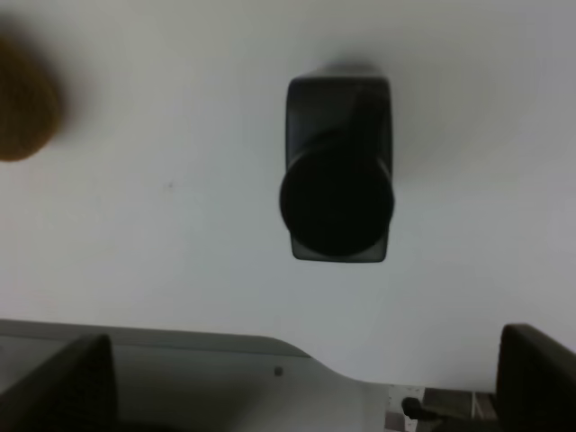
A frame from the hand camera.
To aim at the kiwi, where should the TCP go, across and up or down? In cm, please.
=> 12.7 cm left, 2.6 cm up
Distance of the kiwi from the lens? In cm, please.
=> 26.3 cm
